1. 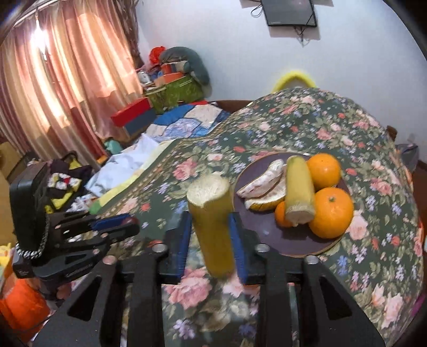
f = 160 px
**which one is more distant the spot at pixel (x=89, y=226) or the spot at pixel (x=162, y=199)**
spot at pixel (x=162, y=199)

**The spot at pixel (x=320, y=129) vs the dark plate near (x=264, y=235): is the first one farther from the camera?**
yes

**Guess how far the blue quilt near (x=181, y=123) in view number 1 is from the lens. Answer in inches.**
37.4

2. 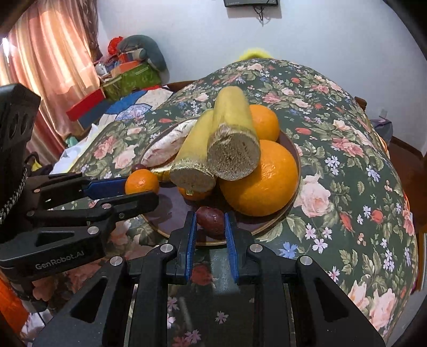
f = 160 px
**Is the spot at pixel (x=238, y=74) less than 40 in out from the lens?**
yes

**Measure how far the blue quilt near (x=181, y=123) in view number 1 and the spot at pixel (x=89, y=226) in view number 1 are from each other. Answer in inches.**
34.4

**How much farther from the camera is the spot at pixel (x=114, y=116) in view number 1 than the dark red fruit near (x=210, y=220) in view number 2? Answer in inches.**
31.7

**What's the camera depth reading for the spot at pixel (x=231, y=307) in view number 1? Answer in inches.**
5.7

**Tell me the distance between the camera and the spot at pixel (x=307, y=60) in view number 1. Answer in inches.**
34.1

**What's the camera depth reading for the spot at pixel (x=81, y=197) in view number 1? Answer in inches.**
30.2

